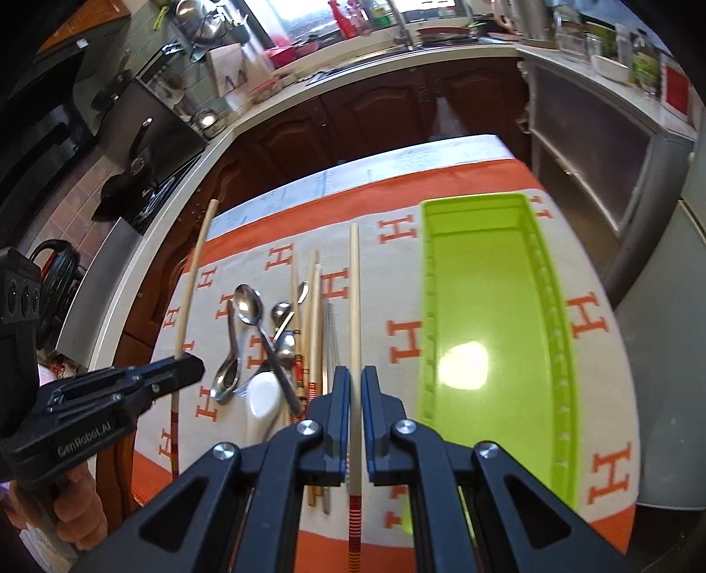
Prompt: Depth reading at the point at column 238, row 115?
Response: Around 0.873 m

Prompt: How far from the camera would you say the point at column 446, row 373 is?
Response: Around 0.215 m

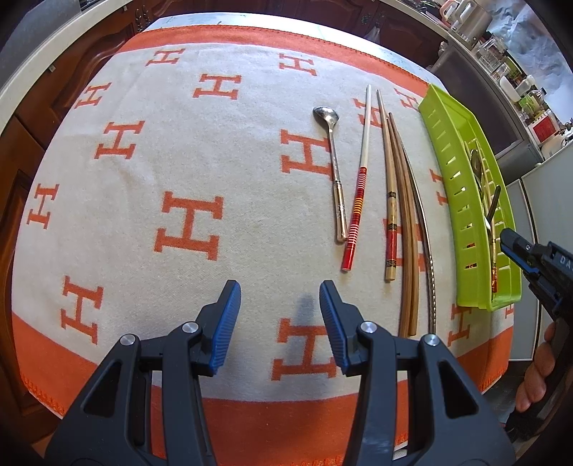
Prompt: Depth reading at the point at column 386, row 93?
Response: Around 0.240 m

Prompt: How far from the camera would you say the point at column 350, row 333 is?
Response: Around 0.074 m

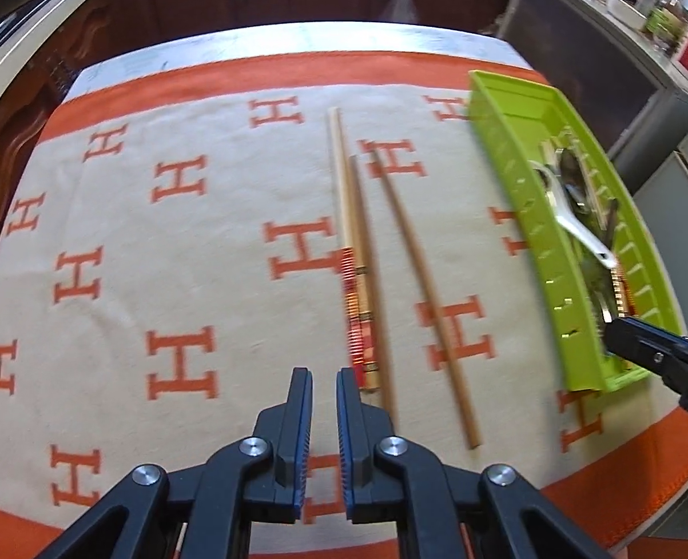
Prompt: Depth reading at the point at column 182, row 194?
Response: Around 0.247 m

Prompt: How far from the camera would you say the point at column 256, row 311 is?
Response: Around 0.213 m

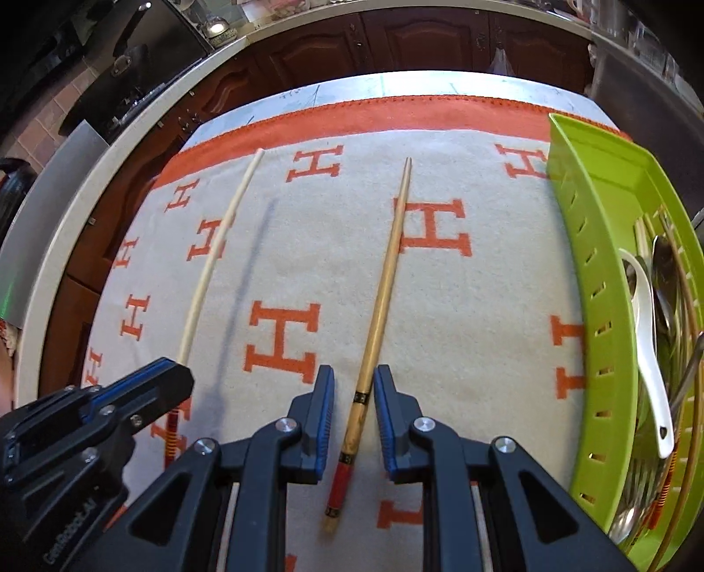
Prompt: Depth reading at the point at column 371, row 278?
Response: Around 0.150 m

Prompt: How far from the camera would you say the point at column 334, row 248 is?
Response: Around 0.164 m

